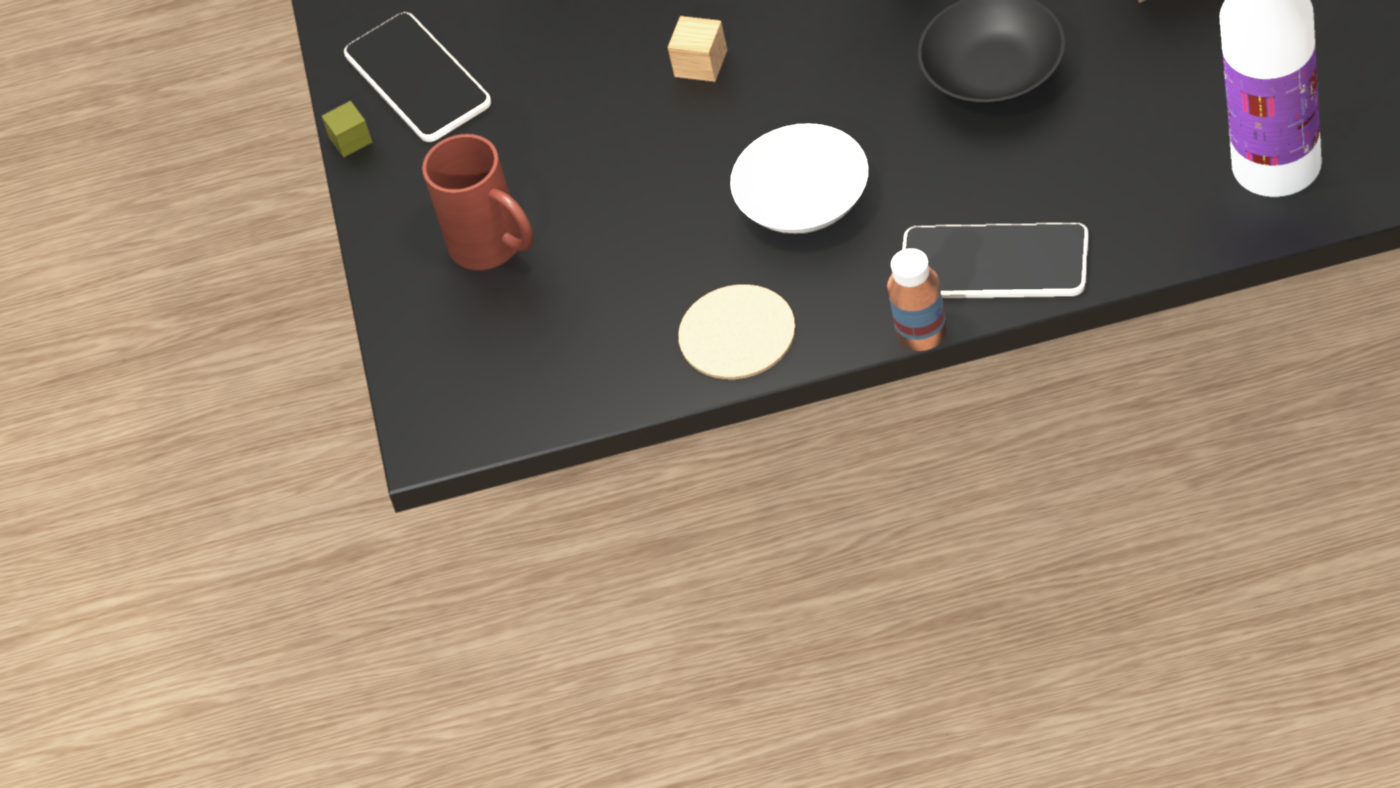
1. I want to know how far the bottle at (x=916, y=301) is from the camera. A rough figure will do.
approx. 3.3 m
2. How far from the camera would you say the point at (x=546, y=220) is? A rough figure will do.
approx. 3.5 m
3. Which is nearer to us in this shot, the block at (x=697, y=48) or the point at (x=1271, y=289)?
the block at (x=697, y=48)
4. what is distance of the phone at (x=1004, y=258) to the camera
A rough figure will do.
approx. 3.4 m
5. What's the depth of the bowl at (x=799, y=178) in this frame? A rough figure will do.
approx. 3.5 m
